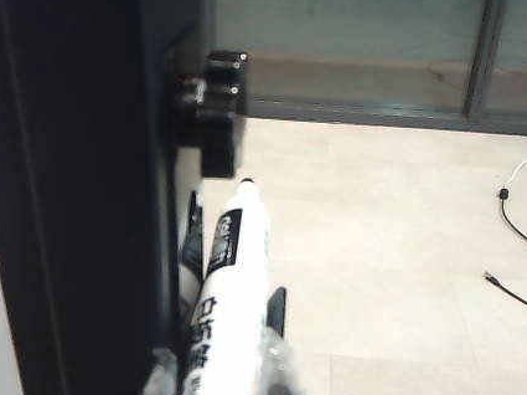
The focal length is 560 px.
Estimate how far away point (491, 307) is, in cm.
134.4
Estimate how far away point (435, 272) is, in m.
1.454
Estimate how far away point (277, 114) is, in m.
2.169
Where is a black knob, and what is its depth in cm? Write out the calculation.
Position in the image: (210, 102)
Edge pixels: (211, 54), (211, 177)
Size in the image = 177 − 54 = 123 px
True size ≈ 2.1 cm
Depth = focal length × true size / size in the image = 560 × 2.1 / 123 = 9.6 cm
